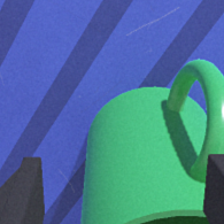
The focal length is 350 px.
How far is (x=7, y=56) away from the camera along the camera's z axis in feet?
0.699

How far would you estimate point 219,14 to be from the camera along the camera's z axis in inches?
8.07

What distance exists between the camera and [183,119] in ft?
0.626

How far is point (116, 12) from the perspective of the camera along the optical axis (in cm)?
20.3

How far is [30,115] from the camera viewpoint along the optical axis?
232 mm
